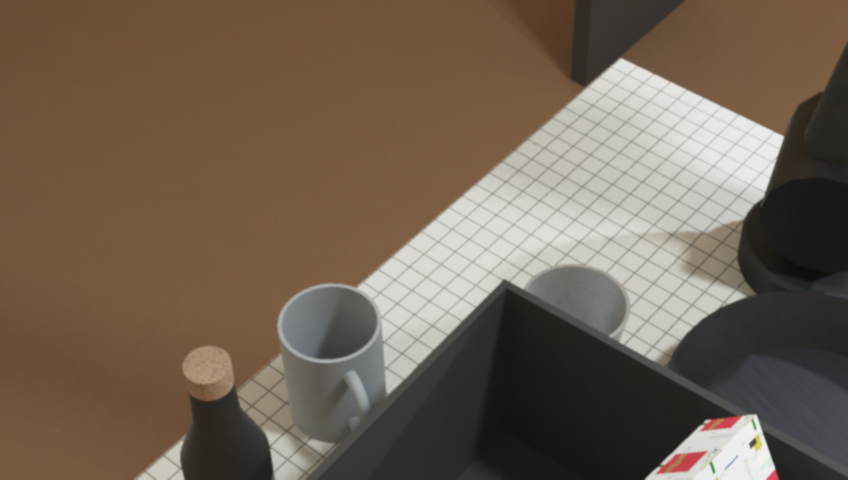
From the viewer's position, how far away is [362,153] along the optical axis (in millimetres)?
2613

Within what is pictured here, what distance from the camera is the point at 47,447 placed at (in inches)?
86.04

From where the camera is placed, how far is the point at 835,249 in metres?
1.171

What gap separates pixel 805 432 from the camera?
114.2cm

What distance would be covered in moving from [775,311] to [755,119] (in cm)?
152.1

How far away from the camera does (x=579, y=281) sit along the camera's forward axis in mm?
1171

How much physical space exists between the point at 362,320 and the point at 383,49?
5.650 feet

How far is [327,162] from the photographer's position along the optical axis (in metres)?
2.599

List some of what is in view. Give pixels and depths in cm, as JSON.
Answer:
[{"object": "mug", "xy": [333, 383], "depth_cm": 109.5}]

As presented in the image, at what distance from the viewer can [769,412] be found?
45.50 inches

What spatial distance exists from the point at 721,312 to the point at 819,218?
10.7cm

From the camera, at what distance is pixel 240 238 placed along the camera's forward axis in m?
2.475

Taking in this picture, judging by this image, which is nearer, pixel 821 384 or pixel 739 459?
pixel 739 459

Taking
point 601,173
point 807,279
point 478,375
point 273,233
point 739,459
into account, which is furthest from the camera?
point 273,233

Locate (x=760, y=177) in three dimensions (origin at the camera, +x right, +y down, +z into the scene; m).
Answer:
(0.308, -0.057, 1.345)

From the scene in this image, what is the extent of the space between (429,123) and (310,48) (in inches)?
12.51

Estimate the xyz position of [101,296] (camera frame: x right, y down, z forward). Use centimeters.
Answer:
(-52.5, 9.2, 239.1)

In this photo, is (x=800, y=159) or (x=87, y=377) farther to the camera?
(x=87, y=377)
